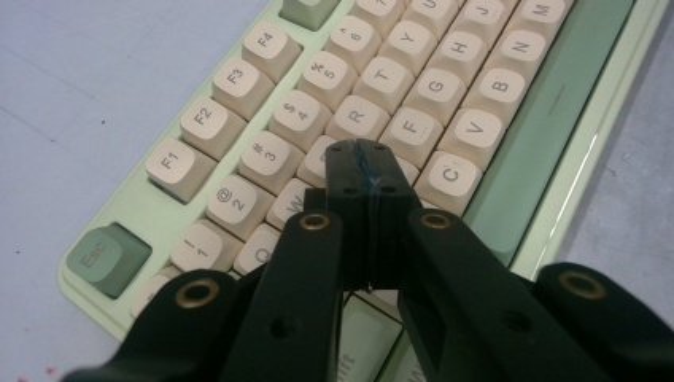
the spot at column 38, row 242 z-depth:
15.9 centimetres.
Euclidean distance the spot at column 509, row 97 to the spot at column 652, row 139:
6.8 centimetres.
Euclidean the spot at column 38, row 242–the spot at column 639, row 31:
26.6 centimetres.
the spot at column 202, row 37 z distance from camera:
19.0 centimetres.
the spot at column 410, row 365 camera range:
9.3 centimetres.
